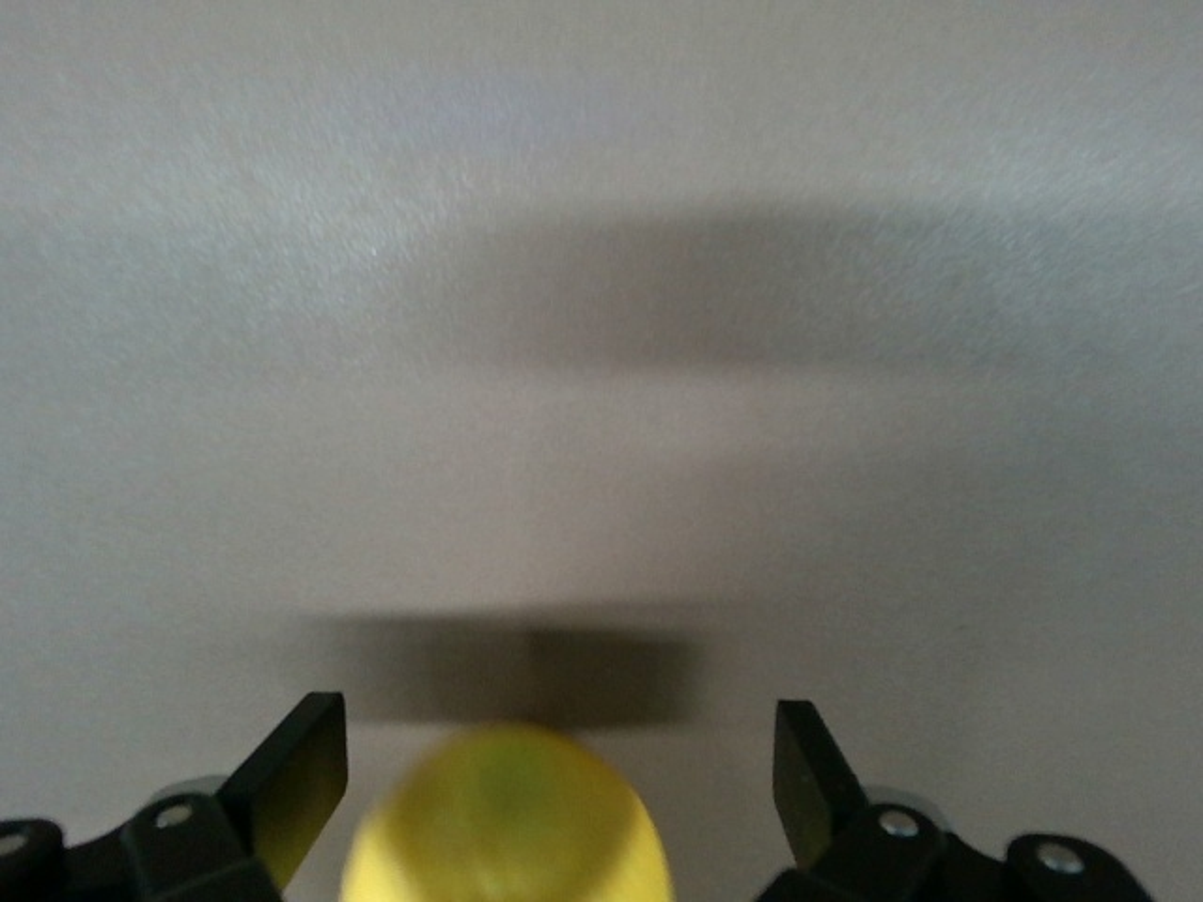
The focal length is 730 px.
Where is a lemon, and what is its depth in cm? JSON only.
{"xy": [504, 829], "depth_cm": 12.9}
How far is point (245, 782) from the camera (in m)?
0.12
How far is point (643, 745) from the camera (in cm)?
17.4
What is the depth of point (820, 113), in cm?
13.9
